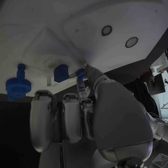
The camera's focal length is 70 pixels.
### Depth estimate for the small blue block at (61, 73), please.
[A] 60.5 centimetres
[B] 11.1 centimetres
[C] 19.6 centimetres
[D] 34.4 centimetres
B

### nearer the camera? the surface at (112, 49) or the surface at (130, 69)
[A] the surface at (112, 49)
[B] the surface at (130, 69)
A

### Taking the surface at (95, 46) as the closer one, how much farther is the surface at (142, 53)?
[A] 11.3 centimetres
[B] 6.1 centimetres
[C] 3.3 centimetres
C

### What's the depth to the surface at (76, 55)?
[A] 10.6 centimetres
[B] 37.6 centimetres
[C] 20.0 centimetres
A

### How far into the scene is the surface at (134, 47), counting from the camera?
[A] 2.3 centimetres
[B] 4.9 centimetres
[C] 10.5 centimetres
[D] 22.7 centimetres
C

